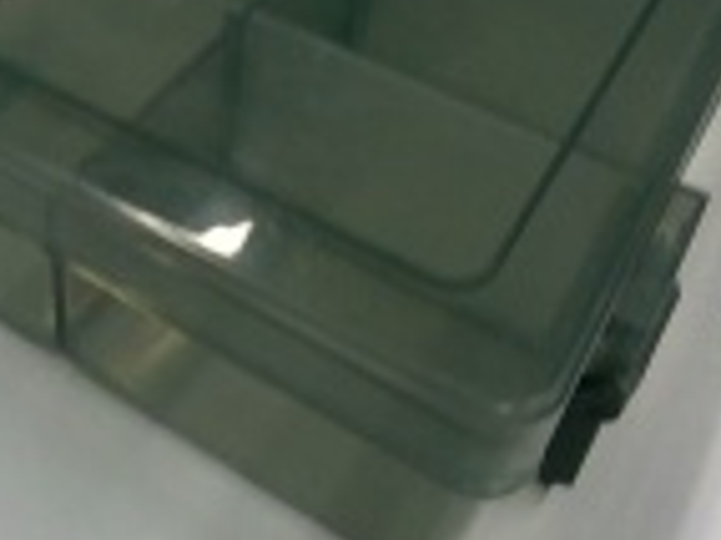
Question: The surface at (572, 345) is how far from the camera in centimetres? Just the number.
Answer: 13.4

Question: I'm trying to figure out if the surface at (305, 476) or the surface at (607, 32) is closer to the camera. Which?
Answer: surface at (305, 476)

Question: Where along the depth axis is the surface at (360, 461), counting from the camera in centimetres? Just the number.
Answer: 14.8

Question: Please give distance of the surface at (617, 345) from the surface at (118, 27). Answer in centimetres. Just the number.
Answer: 8.4

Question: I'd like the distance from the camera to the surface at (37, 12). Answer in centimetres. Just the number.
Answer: 15.8

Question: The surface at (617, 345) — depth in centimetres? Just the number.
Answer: 15.3

